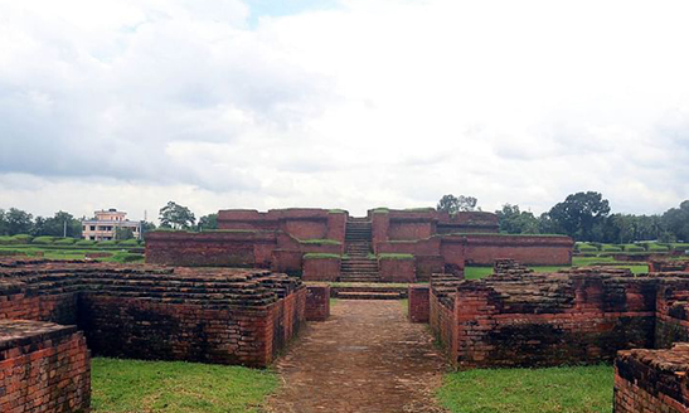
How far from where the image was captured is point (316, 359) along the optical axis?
28.6 ft

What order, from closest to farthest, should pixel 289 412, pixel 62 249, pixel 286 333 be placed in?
pixel 289 412 → pixel 286 333 → pixel 62 249

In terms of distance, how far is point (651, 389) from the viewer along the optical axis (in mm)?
4239

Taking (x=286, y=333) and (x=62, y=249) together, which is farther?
(x=62, y=249)

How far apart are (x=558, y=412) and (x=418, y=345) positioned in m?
4.29

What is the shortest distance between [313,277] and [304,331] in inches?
371

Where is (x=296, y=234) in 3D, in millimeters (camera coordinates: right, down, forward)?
(-2233, 1324, 28529)

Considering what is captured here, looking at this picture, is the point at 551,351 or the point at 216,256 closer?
the point at 551,351

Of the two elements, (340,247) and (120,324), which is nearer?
(120,324)

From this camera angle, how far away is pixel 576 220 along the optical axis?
136 ft

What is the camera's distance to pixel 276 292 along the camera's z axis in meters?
8.64

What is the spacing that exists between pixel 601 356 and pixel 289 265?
15.2 meters

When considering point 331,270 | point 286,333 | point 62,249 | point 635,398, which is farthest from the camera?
point 62,249

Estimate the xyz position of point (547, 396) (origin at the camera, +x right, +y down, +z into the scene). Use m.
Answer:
(2.06, 1.93, 6.31)

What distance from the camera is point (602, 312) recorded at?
7.99 metres

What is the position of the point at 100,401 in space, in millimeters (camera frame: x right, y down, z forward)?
(-2265, 1805, 5642)

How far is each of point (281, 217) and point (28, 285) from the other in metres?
21.7

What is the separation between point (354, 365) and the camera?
27.3 feet

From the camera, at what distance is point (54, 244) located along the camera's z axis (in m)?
29.3

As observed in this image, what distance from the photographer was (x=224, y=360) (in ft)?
24.9

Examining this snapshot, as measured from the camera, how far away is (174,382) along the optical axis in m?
6.39

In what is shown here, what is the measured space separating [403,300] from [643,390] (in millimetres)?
13267

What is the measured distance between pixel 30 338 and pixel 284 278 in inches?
238
